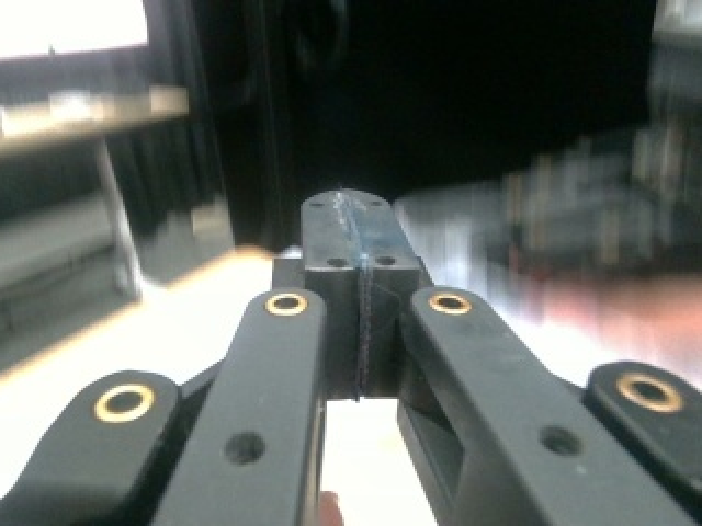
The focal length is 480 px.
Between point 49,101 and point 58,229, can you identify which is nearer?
point 49,101

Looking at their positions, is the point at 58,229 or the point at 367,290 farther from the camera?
the point at 58,229

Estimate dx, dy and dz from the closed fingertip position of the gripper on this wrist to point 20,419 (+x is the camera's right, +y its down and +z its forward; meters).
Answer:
(-0.264, 0.132, 0.257)

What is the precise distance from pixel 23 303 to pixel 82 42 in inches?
36.48

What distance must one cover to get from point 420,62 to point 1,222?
1340 millimetres

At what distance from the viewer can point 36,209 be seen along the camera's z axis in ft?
4.851

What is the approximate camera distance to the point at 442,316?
0.076 metres

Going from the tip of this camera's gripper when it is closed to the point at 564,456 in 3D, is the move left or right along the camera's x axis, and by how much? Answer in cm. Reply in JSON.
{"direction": "right", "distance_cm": 2.6}

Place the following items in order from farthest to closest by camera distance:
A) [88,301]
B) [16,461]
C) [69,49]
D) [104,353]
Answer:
1. [88,301]
2. [69,49]
3. [104,353]
4. [16,461]

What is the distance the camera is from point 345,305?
0.292 ft

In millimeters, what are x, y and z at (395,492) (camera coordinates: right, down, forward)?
(29, 153, 318)

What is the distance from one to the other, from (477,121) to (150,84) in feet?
4.064

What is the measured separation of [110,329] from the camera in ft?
1.532

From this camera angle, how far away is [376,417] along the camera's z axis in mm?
371

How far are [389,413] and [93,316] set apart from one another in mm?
1528

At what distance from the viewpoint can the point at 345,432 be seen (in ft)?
1.178

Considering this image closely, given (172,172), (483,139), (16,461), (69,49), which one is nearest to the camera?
(16,461)

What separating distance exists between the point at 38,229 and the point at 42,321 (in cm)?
32.0

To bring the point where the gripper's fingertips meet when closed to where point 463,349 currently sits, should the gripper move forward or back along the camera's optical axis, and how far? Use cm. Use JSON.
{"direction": "back", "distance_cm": 3.9}

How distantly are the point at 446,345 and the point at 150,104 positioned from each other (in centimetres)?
164.0

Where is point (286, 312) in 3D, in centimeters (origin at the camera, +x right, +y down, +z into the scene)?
(-1.0, 0.8, 7.3)

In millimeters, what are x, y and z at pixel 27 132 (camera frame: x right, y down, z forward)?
(-705, -285, 982)

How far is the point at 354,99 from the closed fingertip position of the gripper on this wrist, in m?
0.968

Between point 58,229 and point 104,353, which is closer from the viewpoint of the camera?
point 104,353

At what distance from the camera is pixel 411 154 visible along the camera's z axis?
999 millimetres

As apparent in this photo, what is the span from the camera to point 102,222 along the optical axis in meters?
1.655

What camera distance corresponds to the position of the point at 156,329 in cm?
46.6
